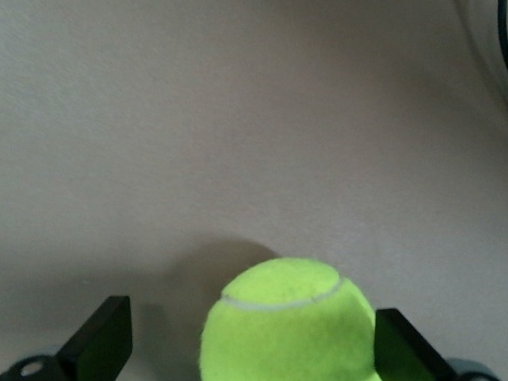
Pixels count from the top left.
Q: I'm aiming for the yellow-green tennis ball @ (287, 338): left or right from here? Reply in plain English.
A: Going by the photo, right.
